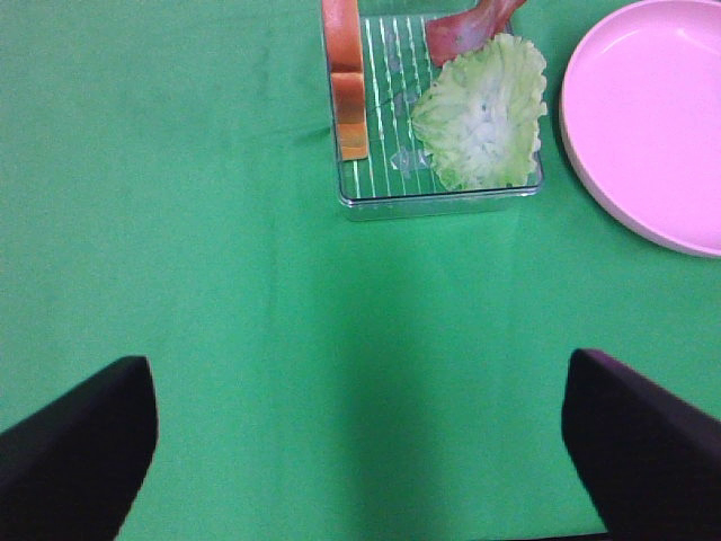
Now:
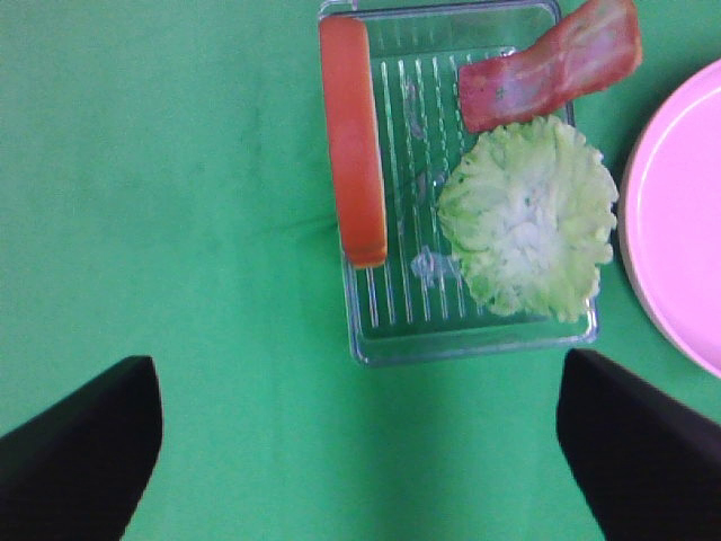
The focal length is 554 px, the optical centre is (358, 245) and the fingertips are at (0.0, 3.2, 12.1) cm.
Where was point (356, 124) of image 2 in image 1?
out of view
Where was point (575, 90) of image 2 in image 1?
[510, 8]
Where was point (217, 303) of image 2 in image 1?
[227, 188]
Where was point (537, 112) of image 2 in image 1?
[487, 41]
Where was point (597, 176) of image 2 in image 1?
[530, 57]
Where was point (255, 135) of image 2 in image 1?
[263, 67]
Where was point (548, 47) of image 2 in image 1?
out of view
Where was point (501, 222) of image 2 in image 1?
[464, 127]
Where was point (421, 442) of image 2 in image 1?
[400, 299]
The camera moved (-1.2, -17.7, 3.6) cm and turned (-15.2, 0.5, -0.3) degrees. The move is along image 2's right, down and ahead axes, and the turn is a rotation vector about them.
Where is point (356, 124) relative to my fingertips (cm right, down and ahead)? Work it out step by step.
Match in image 1: out of view, so can't triangulate
Depth by eye ≈ 21.8 cm
Right of the camera = (x - centre x) * depth / focal length = (356 - 358) * 21.8 / 554 = -0.1 cm
Down from the camera = (y - centre y) * depth / focal length = (124 - 245) * 21.8 / 554 = -4.8 cm
Offset = (right, down, depth) - fingertips = (-0.1, -4.8, 21.8) - (0.0, 3.2, 12.1) = (-0.1, -8.0, 9.7) cm
If I closed now, would that point be between the fingertips? no
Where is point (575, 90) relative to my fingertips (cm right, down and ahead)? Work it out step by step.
Match in image 1: (510, 8)
Lens distortion: small
With the camera's turn undone = (510, 8) rotated by (15.2, -0.5, 0.3) degrees = (532, -191)
Shift in y = -191 - 90 = -281 px
Pixels from centre = -191 - 245 = -436 px
Depth = (focal length * move down - pixels from centre * move ahead) / shift = (554 * (-17.7) - (-436) * 3.6) / (-281) = (-9805.8 - (-1569.6)) / (-281) = -8236.2 / (-281) = 29.3 cm
Right of the camera ≈ 11.3 cm
Down from the camera ≈ -8.1 cm
Offset = (right, down, depth) - fingertips = (11.3, -8.1, 29.3) - (0.0, 3.2, 12.1) = (11.3, -11.3, 17.2) cm
If I closed now, would that point be between the fingertips? no
